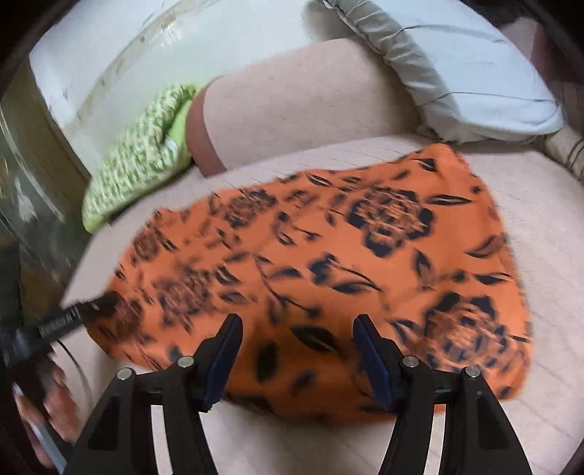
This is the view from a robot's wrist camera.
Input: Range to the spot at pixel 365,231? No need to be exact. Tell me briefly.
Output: It's about 7 inches away.
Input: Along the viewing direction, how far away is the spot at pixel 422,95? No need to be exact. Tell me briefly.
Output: That's 9 inches.
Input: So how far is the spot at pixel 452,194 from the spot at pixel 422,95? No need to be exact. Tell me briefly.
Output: 7 inches
